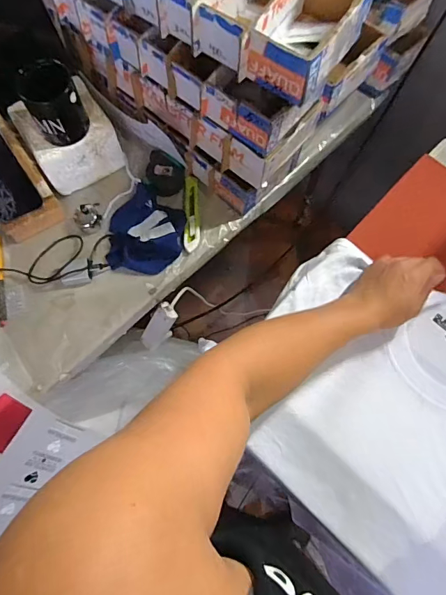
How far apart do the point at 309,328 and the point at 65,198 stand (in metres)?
0.567

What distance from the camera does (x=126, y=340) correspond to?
0.965m

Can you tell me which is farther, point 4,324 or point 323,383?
point 4,324

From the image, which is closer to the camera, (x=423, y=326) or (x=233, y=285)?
(x=423, y=326)

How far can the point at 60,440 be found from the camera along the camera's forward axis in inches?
26.51

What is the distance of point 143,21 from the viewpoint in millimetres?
613

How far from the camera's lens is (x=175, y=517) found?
7.99 inches

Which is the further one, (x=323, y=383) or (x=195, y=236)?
(x=195, y=236)

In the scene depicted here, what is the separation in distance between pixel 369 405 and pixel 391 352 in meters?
0.079

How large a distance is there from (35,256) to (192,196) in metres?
0.312

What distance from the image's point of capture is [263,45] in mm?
502

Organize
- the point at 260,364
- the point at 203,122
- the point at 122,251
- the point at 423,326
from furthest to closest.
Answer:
the point at 122,251, the point at 203,122, the point at 423,326, the point at 260,364

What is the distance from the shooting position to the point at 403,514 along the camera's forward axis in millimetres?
497

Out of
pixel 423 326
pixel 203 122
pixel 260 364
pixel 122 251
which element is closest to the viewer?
pixel 260 364

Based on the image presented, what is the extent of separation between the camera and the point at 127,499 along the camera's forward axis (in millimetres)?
188

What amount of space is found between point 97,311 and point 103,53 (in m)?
0.450

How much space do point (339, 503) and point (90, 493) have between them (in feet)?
1.353

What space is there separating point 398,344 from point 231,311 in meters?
1.003

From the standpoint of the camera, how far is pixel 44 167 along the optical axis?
0.706 m

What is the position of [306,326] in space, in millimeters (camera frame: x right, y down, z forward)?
(90, 31, 435)

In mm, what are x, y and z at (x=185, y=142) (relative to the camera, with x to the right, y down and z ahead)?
(-68, -278, 727)

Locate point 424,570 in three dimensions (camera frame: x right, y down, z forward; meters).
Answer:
(0.240, 0.326, 0.484)

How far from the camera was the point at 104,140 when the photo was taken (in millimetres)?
722
